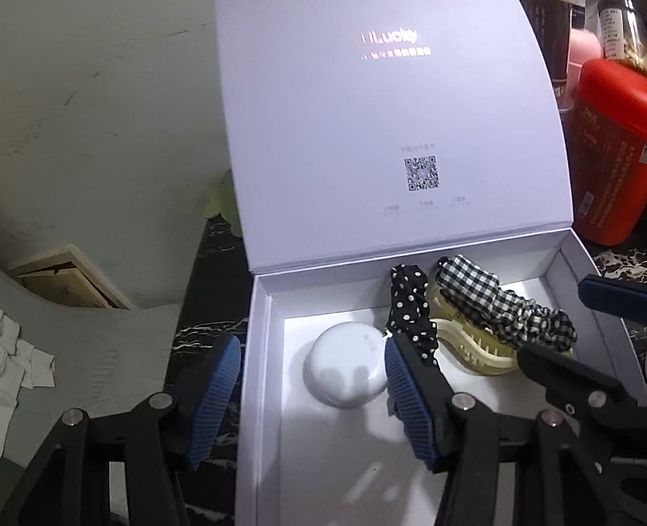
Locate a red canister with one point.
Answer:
(618, 150)

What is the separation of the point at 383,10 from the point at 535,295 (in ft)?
0.75

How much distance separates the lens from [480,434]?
0.203ft

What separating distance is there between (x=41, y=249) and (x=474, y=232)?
864 millimetres

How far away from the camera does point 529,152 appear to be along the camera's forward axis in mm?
162

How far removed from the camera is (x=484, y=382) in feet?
0.58

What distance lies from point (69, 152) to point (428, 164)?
1.739 ft

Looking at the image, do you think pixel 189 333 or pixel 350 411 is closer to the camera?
pixel 350 411

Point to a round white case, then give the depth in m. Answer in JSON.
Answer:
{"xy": [345, 367], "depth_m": 0.168}

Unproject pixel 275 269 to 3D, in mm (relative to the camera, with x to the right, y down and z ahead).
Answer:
(-29, 4, 193)

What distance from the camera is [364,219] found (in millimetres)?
181

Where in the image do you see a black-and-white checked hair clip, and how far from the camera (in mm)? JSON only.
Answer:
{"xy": [494, 305], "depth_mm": 157}

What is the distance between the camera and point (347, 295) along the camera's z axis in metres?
0.21

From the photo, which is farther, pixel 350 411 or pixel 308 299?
pixel 308 299

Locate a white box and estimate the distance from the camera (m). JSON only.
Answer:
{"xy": [263, 336], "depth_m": 0.188}

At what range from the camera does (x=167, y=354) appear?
1.820 ft

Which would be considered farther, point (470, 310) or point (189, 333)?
point (189, 333)

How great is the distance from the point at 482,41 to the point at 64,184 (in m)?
0.63

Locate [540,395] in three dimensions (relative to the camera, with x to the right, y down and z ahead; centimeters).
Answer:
(14.3, 8.7, 15.9)

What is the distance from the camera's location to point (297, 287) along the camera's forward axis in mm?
205

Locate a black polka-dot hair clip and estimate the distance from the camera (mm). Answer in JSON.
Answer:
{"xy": [409, 310], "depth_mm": 174}

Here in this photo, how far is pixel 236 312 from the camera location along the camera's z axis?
0.25 m
